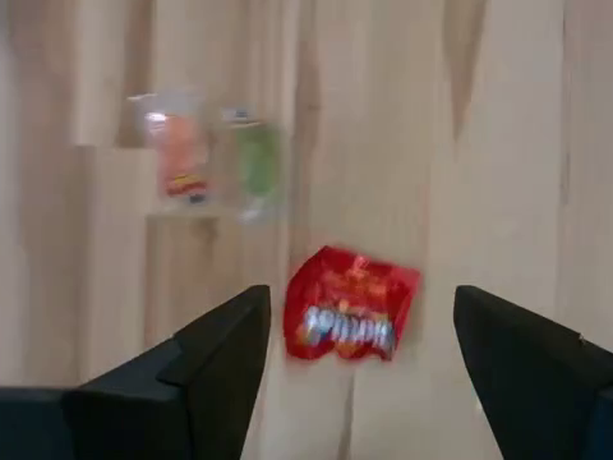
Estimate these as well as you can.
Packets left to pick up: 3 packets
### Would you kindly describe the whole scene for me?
A dark gripper is held over a light wooden surface, with a shiny red packet lying near its fingers. Farther to the upper left are two small clear packets, one with orange-red contents and one with green contents. The image is somewhat blurry.

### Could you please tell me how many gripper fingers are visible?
There are two gripper fingers visible.

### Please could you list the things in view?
Shiny red packet, two small clear packets, wooden surface, dark gripper fingers

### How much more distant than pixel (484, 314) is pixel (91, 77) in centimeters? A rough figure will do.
17 centimetres

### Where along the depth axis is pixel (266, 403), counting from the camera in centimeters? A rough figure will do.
26 centimetres

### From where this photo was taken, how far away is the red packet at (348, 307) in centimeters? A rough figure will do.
24 centimetres

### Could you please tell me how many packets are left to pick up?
3 packets

